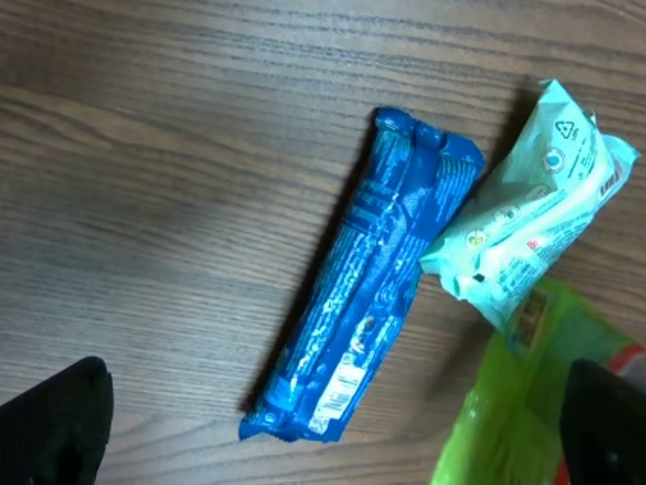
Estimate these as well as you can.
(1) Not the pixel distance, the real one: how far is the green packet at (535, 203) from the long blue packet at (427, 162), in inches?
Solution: Approximately 2.2in
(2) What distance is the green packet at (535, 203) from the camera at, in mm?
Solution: Approximately 243mm
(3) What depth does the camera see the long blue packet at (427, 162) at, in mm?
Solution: Approximately 244mm
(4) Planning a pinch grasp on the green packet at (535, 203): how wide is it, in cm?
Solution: Approximately 5.6cm
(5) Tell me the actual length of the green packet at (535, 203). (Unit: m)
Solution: Approximately 0.115m
